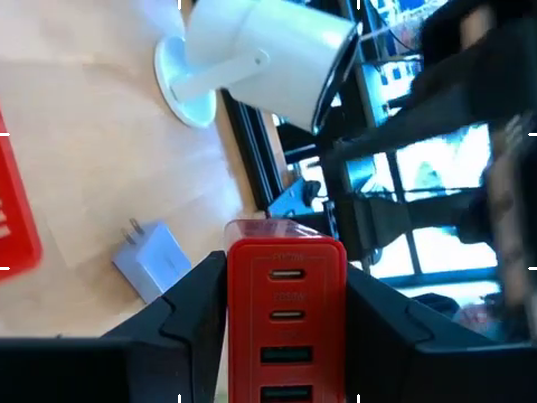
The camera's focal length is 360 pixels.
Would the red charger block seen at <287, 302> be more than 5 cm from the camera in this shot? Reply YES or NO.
YES.
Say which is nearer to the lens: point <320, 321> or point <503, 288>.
point <320, 321>
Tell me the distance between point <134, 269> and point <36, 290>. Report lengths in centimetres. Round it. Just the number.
7
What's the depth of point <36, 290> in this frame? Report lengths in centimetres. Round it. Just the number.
21
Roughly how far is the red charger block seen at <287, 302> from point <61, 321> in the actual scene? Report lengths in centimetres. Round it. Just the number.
20
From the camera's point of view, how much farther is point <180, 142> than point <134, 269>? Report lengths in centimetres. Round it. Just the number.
12
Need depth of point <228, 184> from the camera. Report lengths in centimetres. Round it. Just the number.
46
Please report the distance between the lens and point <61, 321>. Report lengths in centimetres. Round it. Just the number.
22
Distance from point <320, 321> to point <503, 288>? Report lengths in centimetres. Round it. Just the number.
11
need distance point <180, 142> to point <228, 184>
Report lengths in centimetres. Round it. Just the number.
10
